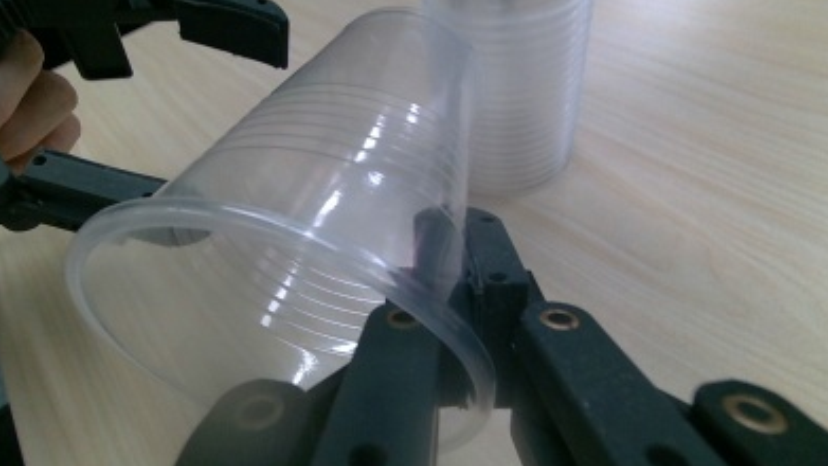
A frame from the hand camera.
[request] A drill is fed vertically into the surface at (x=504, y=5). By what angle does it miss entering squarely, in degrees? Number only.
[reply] 80
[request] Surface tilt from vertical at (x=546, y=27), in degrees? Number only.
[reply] 2
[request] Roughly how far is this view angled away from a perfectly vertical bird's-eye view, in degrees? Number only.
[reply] 39
